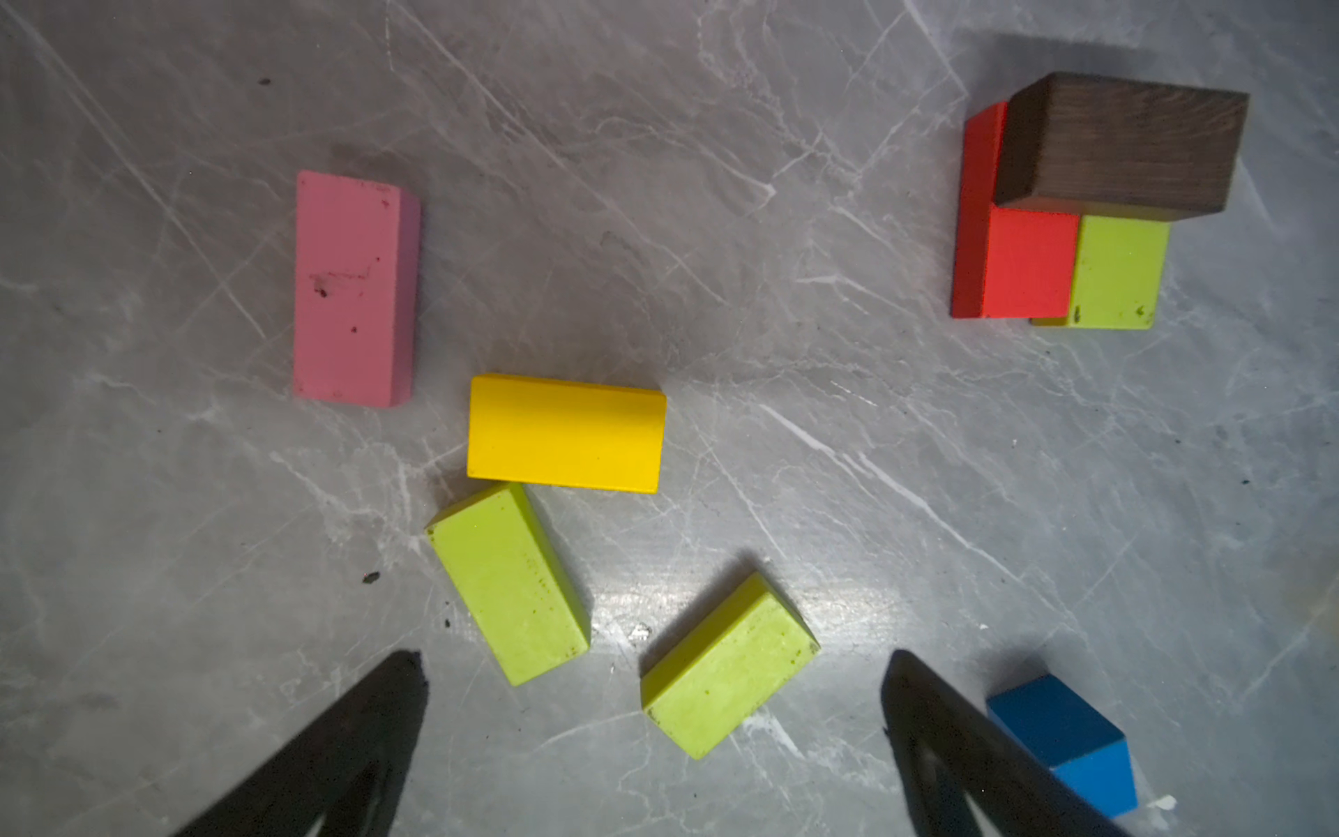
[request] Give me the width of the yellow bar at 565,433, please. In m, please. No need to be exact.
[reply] 0.03 metres
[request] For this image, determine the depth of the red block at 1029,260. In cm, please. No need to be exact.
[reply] 15 centimetres
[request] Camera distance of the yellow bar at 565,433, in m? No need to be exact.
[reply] 0.15 metres
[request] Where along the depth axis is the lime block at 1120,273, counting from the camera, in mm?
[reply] 150 millimetres
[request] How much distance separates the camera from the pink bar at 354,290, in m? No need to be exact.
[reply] 0.14 metres
